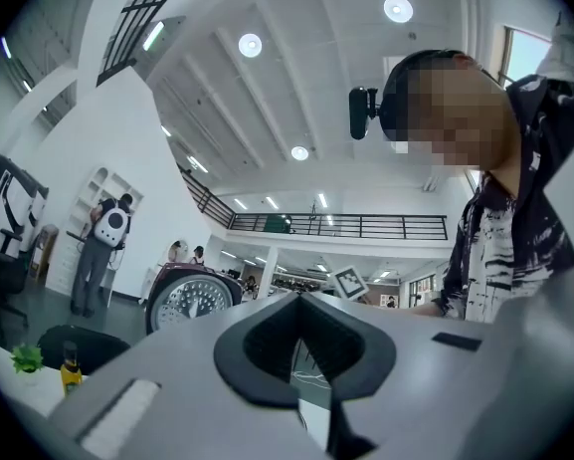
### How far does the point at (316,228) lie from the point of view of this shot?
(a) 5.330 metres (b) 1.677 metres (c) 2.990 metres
(a)

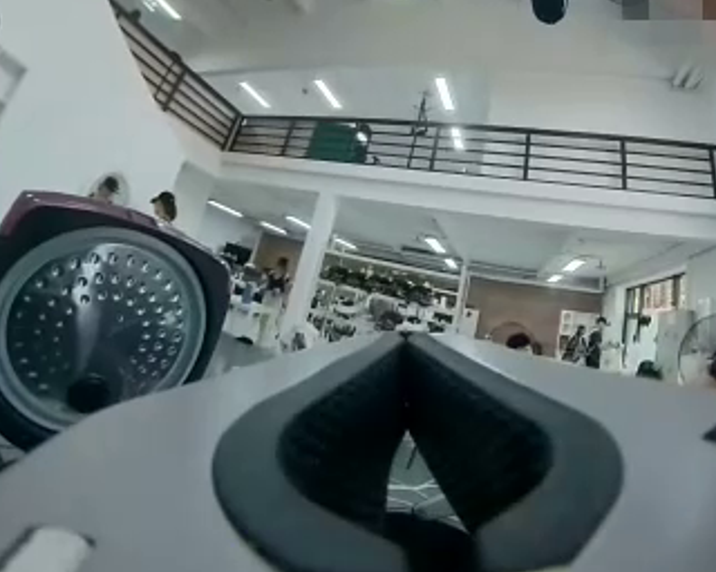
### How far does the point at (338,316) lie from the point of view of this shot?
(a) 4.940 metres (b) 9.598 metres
(a)

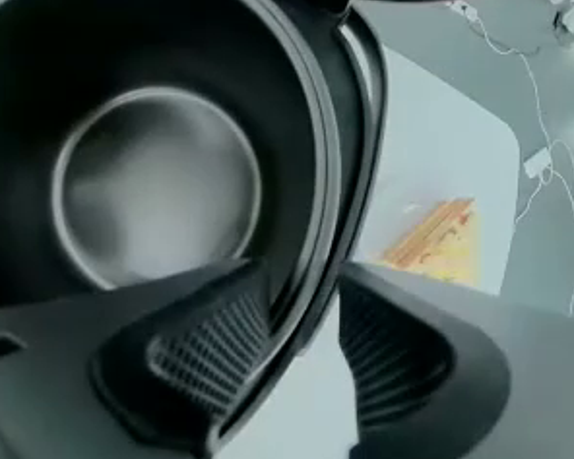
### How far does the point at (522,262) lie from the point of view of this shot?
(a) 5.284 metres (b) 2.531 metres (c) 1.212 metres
(c)

